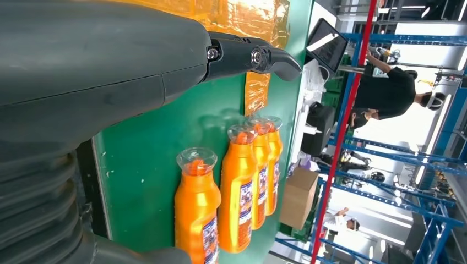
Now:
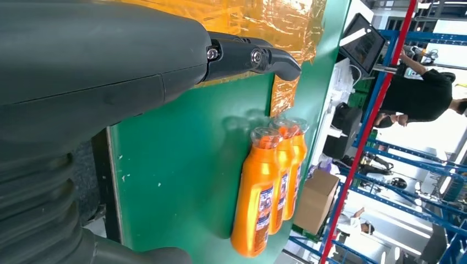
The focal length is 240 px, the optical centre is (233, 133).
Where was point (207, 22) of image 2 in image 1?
hidden
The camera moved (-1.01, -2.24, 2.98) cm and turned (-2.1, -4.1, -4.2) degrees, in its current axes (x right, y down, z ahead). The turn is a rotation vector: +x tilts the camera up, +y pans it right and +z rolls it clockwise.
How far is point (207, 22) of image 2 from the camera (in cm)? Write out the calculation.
In image 1: hidden, so can't triangulate
Depth by eye ≈ 29.3 cm
